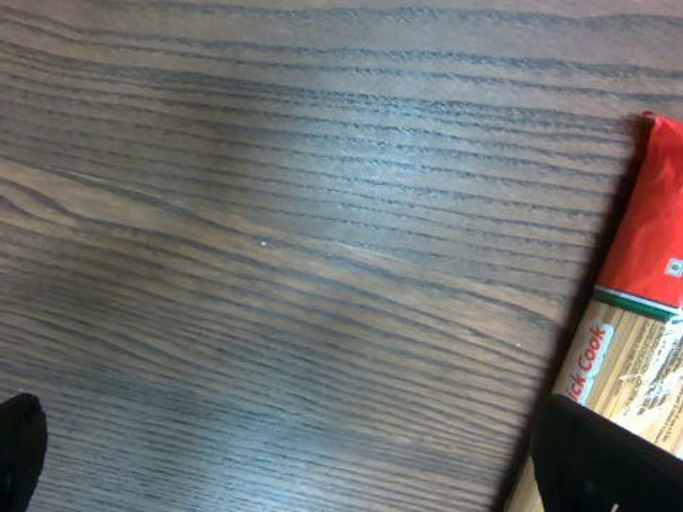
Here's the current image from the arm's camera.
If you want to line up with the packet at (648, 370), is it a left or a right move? Right
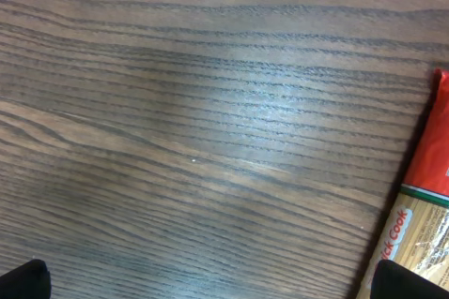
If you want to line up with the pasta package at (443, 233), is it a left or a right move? Right
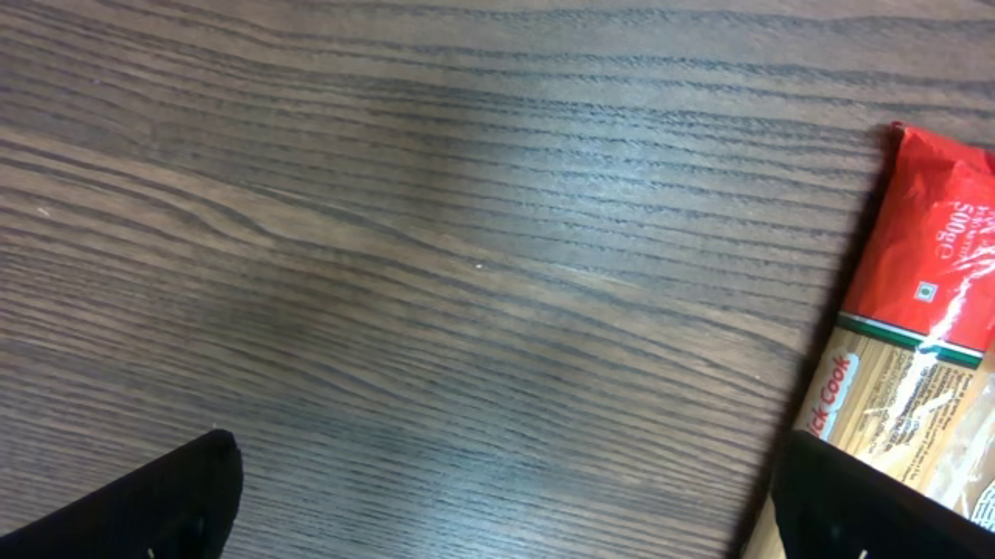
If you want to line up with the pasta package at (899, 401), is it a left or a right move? Right
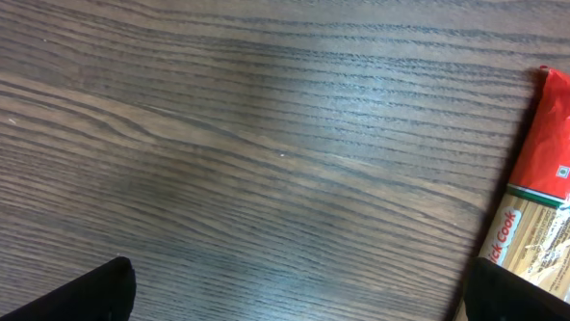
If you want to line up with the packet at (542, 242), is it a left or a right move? Right
